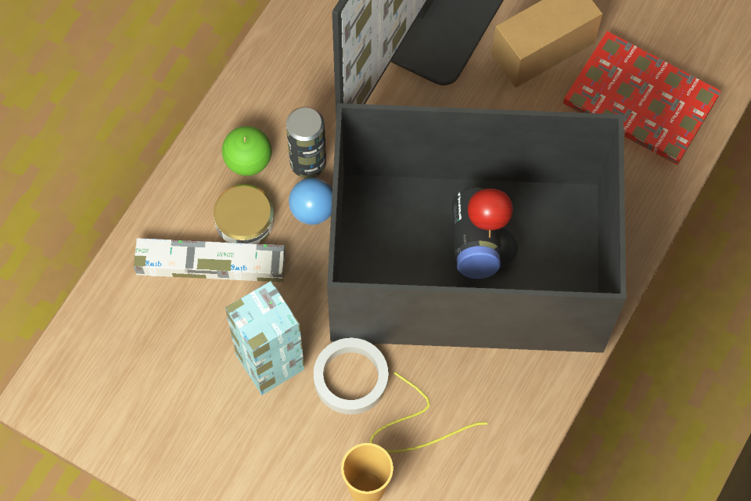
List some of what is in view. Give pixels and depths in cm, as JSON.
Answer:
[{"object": "box", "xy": [544, 37], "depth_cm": 243.7}]

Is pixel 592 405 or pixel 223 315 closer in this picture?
pixel 223 315

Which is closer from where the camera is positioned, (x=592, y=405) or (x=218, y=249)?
(x=218, y=249)

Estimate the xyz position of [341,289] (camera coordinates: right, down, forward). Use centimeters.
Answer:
(-4.3, 4.9, 216.2)

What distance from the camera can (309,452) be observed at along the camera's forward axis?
230.3 cm

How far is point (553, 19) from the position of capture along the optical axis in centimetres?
244.7

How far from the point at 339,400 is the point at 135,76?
1336 mm

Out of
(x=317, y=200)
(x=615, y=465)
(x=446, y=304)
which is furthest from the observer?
(x=615, y=465)

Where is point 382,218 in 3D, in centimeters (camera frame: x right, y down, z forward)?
(1.0, -4.6, 242.6)

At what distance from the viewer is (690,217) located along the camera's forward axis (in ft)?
10.926

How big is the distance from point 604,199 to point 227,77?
58.8 centimetres

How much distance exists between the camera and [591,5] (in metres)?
2.456

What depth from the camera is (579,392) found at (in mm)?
2336

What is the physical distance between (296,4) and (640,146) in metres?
0.557

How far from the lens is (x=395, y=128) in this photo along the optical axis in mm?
2302

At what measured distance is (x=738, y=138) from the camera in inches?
133.62

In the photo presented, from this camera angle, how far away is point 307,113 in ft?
7.681

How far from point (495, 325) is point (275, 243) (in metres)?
0.354
